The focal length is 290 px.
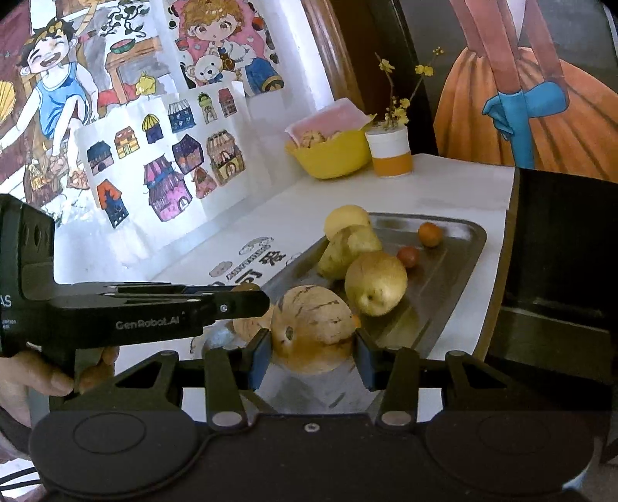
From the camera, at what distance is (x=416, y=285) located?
10.67 inches

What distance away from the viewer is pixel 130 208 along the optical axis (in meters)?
0.415

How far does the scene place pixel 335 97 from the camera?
25.00 inches

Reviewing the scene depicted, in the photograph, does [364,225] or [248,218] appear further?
[248,218]

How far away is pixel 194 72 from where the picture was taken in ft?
1.433

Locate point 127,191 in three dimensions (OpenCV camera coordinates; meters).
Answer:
(-0.312, -0.128, 0.403)

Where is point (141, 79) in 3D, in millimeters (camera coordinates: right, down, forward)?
(-302, -333, 363)

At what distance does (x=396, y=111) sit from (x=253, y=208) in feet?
1.170

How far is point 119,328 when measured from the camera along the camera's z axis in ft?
0.374

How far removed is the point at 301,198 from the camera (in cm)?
57.9

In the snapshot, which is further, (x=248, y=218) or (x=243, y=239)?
(x=248, y=218)

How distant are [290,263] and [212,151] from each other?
1.024 feet

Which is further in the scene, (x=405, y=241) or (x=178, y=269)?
(x=178, y=269)

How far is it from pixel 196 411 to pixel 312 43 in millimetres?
785

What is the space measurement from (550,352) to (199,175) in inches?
44.69

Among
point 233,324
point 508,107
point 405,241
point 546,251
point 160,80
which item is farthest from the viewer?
point 546,251

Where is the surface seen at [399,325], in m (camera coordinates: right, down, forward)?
(0.075, 0.050, 0.238)

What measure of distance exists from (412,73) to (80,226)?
0.874 meters

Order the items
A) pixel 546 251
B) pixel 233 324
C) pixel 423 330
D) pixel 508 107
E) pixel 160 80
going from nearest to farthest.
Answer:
pixel 423 330, pixel 233 324, pixel 160 80, pixel 508 107, pixel 546 251

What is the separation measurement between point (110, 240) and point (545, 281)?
3.908 ft

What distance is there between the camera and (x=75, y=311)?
98 millimetres

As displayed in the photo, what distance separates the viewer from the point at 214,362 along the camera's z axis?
83 millimetres

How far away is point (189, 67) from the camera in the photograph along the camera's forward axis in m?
0.425
